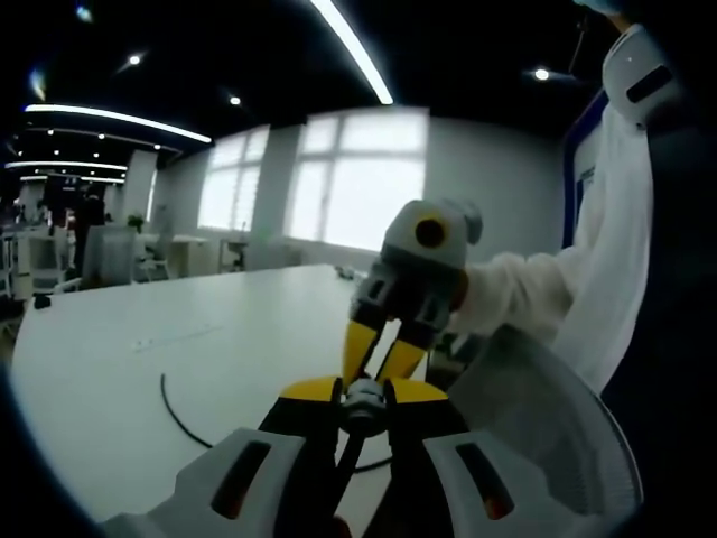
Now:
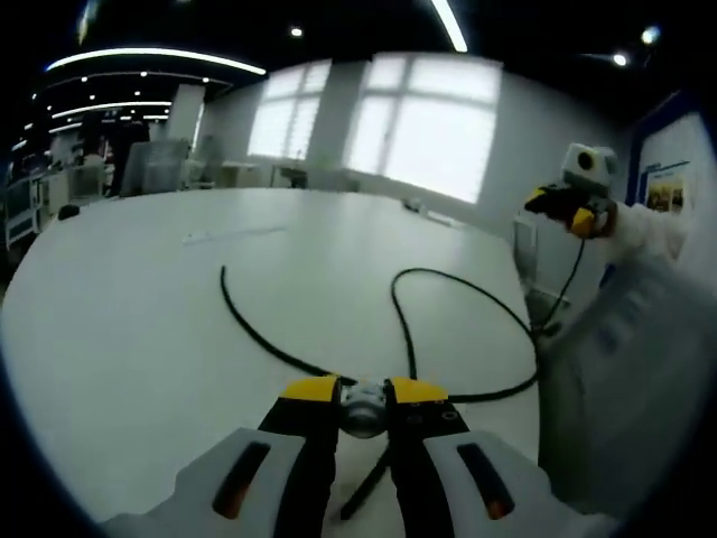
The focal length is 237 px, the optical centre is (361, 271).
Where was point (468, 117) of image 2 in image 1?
[398, 169]
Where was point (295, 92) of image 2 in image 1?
[238, 161]
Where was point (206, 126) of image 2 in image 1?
[159, 194]
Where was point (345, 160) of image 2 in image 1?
[286, 229]
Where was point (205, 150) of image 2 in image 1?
[158, 221]
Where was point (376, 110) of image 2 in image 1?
[313, 175]
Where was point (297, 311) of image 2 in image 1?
[210, 407]
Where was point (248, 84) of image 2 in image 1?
[195, 152]
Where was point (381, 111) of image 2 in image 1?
[317, 175]
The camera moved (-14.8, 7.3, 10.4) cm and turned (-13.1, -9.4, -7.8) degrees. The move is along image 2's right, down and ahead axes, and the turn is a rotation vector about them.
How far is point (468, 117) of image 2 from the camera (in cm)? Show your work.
Same point in image 1: (398, 169)
Lens distortion: too large to triangulate
Depth ≈ 184.2 cm
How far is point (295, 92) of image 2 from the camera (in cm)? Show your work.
Same point in image 1: (238, 161)
Lens distortion: too large to triangulate
Depth ≈ 264.0 cm
